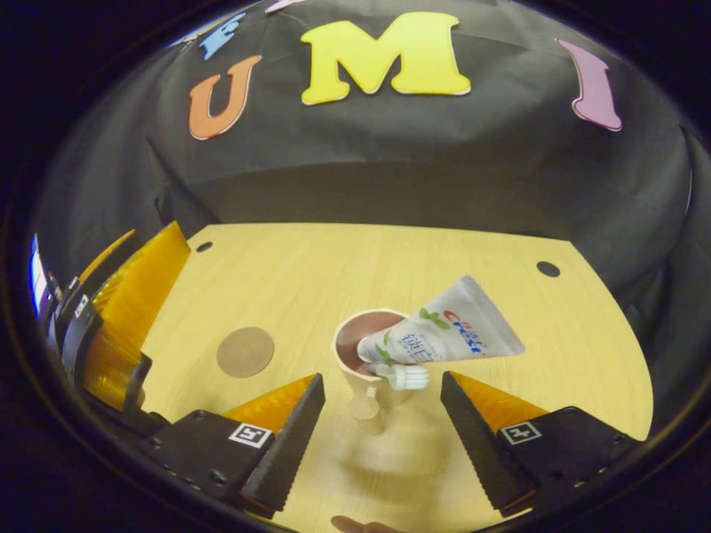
| point <318, 326> camera range | 31.9 centimeters |
| point <452, 263> camera range | 40.5 centimeters |
| point <267, 205> camera range | 58.0 centimeters |
| point <457, 147> camera range | 37.0 centimeters |
| point <212, 164> camera range | 52.9 centimeters |
| point <309, 345> camera range | 29.4 centimeters |
| point <495, 243> camera depth | 44.0 centimeters |
| measured distance point <495, 243> to point <457, 147> | 24.1 centimeters |
